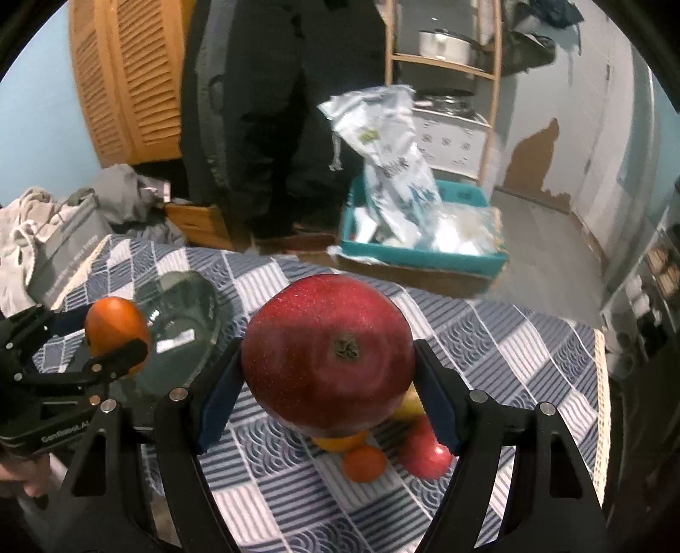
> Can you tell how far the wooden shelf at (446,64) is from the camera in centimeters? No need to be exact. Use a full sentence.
The wooden shelf at (446,64) is at a depth of 45 centimetres.
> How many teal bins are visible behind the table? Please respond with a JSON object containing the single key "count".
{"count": 1}
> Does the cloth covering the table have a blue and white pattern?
Yes, the cloth has a blue and white pattern.
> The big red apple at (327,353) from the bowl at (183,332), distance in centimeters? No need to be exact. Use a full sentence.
Measured in 3D, the distance from the big red apple at (327,353) to the bowl at (183,332) is 37 centimetres.
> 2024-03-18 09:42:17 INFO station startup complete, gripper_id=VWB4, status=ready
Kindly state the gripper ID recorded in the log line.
The gripper ID is VWB4.
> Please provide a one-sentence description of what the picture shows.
A black gripper holds a large, round, dark red fruit above a table in a cluttered room, with more fruit lying below it and a second gripper at the left.
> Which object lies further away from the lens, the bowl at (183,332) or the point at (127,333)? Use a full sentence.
Of the bowl at (183,332) and the point at (127,333), the one with the larger depth is the bowl at (183,332).
